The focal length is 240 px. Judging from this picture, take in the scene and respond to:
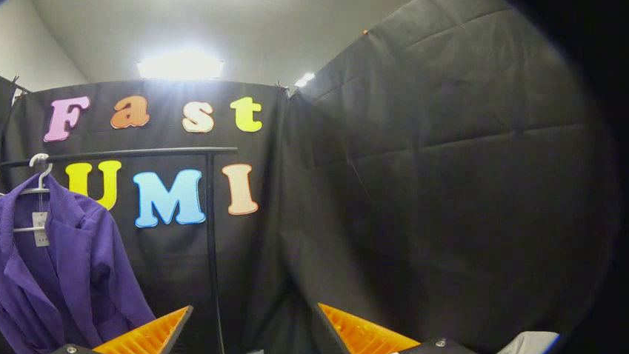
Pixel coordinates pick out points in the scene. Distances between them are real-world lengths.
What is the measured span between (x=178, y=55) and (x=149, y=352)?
11.029 ft

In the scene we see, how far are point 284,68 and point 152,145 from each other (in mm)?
2817

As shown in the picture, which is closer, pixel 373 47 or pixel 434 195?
pixel 434 195

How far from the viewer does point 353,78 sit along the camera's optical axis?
2.887ft

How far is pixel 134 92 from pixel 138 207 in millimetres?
800

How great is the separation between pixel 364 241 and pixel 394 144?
39.8cm

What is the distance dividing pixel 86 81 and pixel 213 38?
204.7 centimetres

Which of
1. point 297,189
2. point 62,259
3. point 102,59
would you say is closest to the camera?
point 62,259

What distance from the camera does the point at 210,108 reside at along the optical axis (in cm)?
124.8

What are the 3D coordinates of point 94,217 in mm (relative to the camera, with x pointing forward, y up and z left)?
(363, -95, 499)

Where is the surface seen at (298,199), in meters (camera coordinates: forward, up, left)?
(1.225, -0.133, 0.079)

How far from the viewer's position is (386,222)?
0.747 metres

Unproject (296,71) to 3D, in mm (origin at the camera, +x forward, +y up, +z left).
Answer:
(3393, 1877, 176)

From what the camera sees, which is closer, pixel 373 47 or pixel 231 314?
pixel 373 47

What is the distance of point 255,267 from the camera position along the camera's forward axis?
1.182 m

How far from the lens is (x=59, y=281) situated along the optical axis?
0.778 ft

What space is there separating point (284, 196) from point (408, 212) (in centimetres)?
75.2

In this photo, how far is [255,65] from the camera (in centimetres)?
303.7

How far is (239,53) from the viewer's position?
265.4 centimetres

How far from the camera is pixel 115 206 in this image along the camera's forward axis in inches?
33.11

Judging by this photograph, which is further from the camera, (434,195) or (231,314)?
(231,314)

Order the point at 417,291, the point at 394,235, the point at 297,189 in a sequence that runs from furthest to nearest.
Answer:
1. the point at 297,189
2. the point at 394,235
3. the point at 417,291

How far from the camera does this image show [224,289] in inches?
40.30
